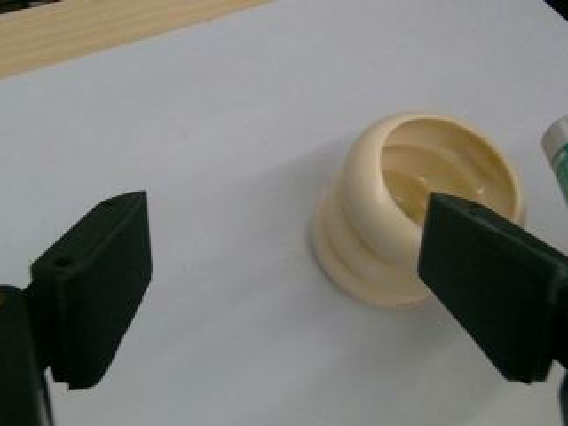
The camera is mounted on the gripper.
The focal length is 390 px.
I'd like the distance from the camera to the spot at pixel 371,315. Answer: 27.3 centimeters
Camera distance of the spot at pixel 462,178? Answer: 25.5 centimeters
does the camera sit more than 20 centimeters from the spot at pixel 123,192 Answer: yes
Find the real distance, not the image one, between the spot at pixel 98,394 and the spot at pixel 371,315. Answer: 18.2 centimeters
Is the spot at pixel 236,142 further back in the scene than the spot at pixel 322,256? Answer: yes
